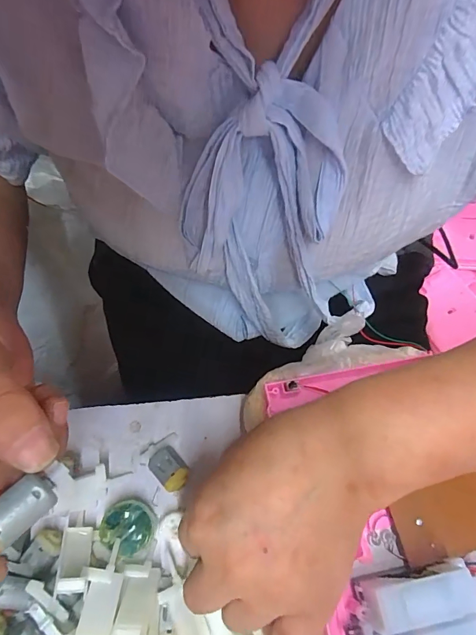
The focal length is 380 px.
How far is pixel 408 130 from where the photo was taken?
0.630 ft

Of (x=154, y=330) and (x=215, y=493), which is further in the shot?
(x=154, y=330)

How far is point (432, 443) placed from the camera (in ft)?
0.56

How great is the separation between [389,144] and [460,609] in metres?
0.23

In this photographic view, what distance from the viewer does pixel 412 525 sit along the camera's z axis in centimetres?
22.6

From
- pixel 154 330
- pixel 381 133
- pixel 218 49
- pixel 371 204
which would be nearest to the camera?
pixel 218 49

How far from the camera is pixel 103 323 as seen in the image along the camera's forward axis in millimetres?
663

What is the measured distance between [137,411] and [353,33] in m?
0.25

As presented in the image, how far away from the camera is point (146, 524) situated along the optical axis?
0.23 meters

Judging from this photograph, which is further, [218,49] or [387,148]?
[387,148]

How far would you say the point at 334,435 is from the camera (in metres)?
0.18

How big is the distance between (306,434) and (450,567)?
0.11 metres

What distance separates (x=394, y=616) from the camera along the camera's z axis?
17.9 centimetres

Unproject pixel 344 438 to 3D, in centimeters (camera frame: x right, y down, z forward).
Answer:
(5.0, 5.7, 17.8)

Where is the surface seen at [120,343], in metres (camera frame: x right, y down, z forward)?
(-0.143, 0.034, 0.460)

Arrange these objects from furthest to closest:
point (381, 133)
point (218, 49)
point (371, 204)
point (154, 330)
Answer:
1. point (154, 330)
2. point (371, 204)
3. point (381, 133)
4. point (218, 49)

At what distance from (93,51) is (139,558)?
0.27 m

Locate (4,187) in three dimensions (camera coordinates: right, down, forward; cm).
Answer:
(-18.1, -10.0, 30.1)

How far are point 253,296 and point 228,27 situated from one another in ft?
0.50

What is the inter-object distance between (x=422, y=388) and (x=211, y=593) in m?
0.14

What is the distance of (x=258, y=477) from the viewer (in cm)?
17.5

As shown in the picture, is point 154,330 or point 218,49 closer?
point 218,49

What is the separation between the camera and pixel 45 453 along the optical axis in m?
0.13
